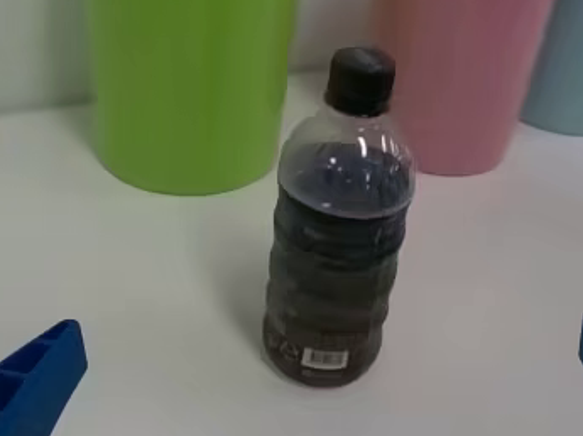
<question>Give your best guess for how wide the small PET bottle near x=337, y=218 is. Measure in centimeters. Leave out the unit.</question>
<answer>6.5</answer>
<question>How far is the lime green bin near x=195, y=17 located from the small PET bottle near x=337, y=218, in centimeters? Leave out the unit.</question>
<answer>19.7</answer>
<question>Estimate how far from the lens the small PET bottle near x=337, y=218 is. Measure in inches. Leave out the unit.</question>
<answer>12.1</answer>
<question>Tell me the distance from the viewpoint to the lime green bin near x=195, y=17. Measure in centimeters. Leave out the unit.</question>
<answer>43.5</answer>
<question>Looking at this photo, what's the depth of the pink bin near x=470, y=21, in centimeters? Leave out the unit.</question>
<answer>50.6</answer>
